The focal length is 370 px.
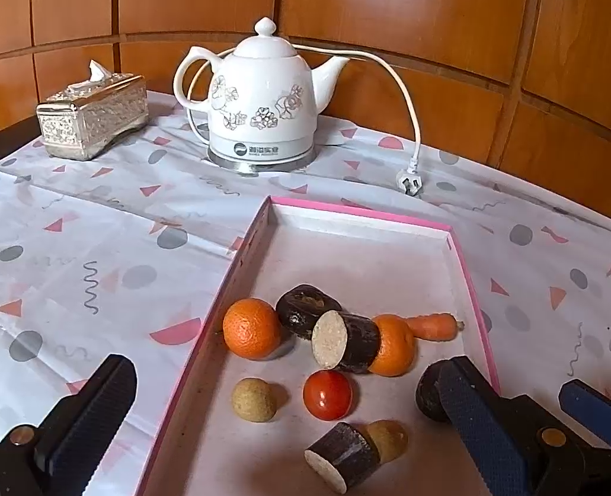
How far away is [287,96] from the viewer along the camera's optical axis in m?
0.41

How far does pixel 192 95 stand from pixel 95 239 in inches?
16.07

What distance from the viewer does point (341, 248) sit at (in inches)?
13.30

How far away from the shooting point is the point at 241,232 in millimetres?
345

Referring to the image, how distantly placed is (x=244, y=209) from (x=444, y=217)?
218 mm

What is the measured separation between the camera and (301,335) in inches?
8.98

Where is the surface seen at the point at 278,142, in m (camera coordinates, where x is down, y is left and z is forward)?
(-0.132, 0.033, 0.441)

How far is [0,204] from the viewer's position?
35.1 centimetres

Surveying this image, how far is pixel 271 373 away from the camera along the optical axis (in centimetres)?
22.4

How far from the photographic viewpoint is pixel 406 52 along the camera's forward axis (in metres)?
0.47

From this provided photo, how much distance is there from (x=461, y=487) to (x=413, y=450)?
0.04m

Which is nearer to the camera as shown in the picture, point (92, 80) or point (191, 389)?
point (191, 389)

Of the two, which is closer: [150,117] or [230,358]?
[230,358]

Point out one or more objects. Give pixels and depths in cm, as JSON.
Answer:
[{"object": "red tomato", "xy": [327, 394], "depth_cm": 19.2}, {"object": "carrot", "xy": [431, 326], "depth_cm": 25.0}, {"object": "white floral electric kettle", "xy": [261, 97], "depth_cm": 40.3}, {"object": "silver tissue box", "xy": [94, 116], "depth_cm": 45.1}, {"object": "pink-rimmed tray", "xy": [399, 266], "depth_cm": 32.4}]

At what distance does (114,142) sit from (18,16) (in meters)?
0.72

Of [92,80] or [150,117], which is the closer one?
[92,80]

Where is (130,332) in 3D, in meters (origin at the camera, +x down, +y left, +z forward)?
(0.061, 0.126, 0.237)

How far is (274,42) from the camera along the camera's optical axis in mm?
405
